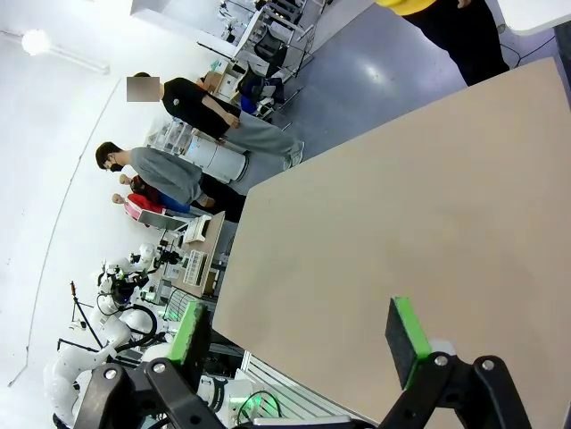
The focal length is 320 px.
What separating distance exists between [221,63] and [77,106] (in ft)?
6.722

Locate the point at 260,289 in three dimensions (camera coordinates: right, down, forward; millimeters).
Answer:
(-77, 207, 952)

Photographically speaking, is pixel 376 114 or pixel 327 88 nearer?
pixel 376 114

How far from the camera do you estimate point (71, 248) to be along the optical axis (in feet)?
10.946

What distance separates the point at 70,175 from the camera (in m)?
3.366

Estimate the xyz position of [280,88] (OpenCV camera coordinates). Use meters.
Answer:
(-0.079, -1.722, 4.006)

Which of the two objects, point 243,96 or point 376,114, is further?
point 243,96

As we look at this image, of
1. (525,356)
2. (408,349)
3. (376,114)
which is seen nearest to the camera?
(408,349)

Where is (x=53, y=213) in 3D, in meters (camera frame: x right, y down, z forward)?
(-2.871, -0.086, 3.238)

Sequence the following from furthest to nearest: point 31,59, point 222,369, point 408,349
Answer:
1. point 31,59
2. point 222,369
3. point 408,349

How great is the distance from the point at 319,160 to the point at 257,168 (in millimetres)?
3574

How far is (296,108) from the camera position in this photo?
365.6 cm

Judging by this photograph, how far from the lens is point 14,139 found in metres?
2.972

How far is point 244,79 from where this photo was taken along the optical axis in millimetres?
3780

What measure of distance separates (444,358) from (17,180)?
452.5cm

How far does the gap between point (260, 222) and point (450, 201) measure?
748mm

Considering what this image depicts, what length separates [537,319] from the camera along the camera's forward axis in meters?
0.293

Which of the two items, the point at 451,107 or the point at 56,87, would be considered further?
the point at 56,87

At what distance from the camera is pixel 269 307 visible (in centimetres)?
87.2

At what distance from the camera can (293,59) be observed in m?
4.248

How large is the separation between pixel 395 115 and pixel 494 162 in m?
1.801

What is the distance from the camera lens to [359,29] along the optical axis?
2.923 m

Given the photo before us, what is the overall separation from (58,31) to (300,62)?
3.461m
